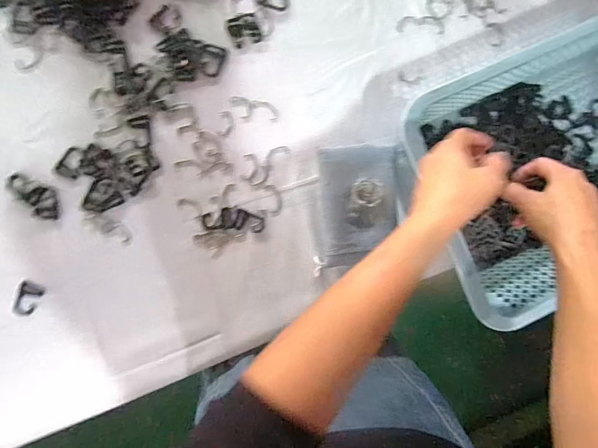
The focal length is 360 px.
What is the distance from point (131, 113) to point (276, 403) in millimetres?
414

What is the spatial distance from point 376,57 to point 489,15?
17.8 centimetres

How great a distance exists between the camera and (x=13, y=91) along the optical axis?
0.46m

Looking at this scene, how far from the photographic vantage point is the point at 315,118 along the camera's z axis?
48.5 centimetres

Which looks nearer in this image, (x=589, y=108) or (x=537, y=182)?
(x=537, y=182)

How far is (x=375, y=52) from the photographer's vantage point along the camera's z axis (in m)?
0.48

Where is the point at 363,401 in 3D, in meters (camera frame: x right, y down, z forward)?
(0.077, 0.208, 0.425)

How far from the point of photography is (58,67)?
1.532ft

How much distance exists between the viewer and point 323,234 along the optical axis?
0.49 metres

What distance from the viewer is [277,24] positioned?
47.1cm

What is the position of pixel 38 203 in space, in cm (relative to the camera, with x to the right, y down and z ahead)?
(-33.0, -2.8, 47.8)

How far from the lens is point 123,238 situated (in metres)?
0.49

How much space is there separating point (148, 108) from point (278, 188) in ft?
0.65

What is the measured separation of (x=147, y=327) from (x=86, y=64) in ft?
1.16

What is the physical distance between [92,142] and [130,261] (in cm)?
16.2

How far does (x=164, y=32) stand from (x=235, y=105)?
127 millimetres

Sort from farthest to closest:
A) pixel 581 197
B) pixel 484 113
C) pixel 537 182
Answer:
1. pixel 484 113
2. pixel 537 182
3. pixel 581 197

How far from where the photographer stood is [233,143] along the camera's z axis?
19.20 inches

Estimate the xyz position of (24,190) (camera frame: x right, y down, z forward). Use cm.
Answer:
(-34.4, -4.3, 47.4)

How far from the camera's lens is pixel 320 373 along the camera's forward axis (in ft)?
0.75

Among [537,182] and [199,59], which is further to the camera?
[199,59]

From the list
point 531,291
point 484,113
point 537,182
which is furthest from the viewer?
point 484,113
